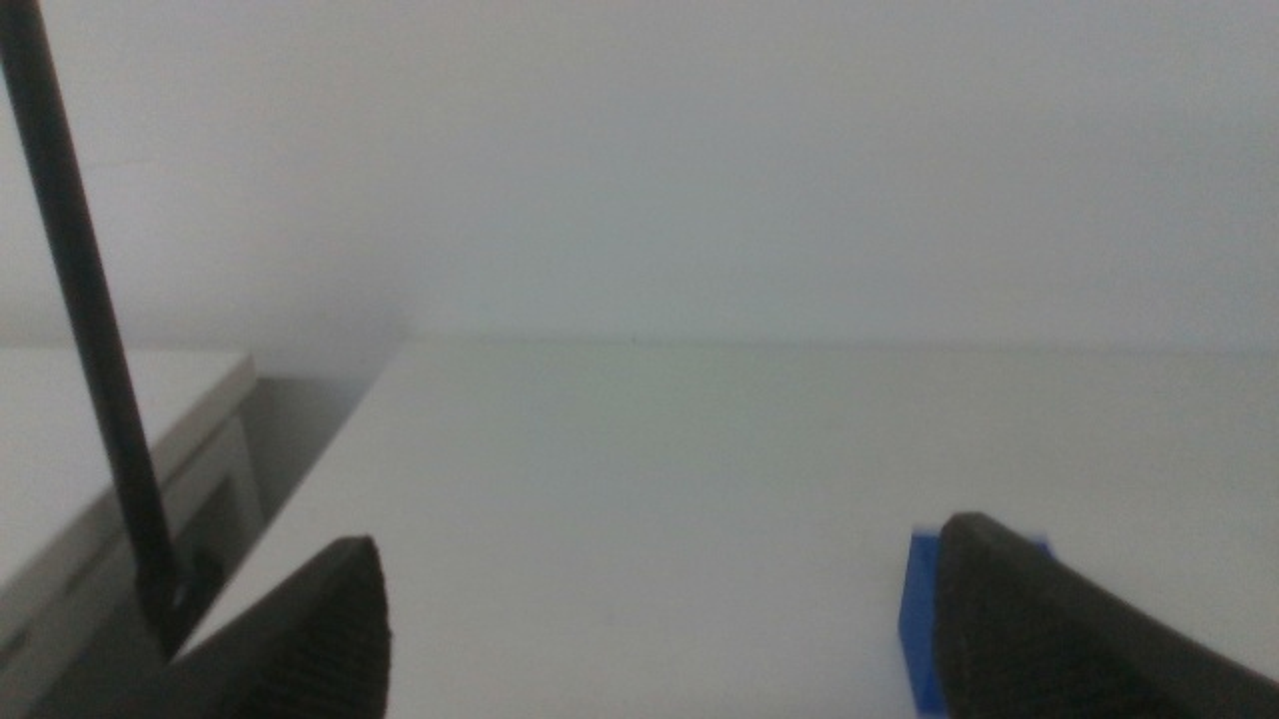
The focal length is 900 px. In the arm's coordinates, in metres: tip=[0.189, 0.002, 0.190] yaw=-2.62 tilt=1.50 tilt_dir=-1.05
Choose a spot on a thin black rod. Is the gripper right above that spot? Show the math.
Thin black rod: pixel (24, 42)
Where the gripper would land: below the picture
Gap right in the picture ≈ -0.254 m
Gap up in the picture ≈ 0.293 m
Picture right, in the arm's axes = (cos(yaw), sin(yaw)) = (cos(-2.62), sin(-2.62)) = (-0.867, -0.498)
Picture up, in the arm's axes = (-sin(yaw), cos(yaw)) = (0.498, -0.867)
Move = gap right * picture right + gap up * picture up = -0.254 * (-0.867, -0.498) + 0.293 * (0.498, -0.867) = (0.366, -0.128) m
Goal = tip + move = (0.189, 0.002) + (0.366, -0.128) = (0.555, -0.126) m
Distance to move = sqrt(0.366^2 + (-0.128)^2) = 0.388 m
Lined up (within 0.02 m)? 0.388 >= 0.02, so no
